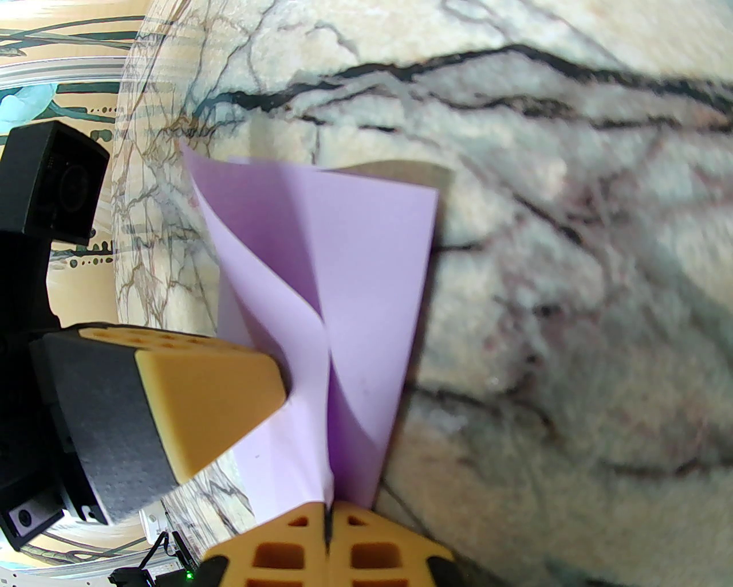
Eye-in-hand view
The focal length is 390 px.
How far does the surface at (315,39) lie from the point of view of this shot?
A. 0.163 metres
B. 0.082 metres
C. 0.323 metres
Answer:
B
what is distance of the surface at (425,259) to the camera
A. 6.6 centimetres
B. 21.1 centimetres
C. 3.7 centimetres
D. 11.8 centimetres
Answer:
A
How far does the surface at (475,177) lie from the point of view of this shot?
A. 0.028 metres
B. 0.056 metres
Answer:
B
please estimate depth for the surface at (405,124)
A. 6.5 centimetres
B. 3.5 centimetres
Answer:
A
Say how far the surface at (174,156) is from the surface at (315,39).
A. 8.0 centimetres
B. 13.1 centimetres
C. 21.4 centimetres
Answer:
B
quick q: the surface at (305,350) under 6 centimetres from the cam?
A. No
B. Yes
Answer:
A
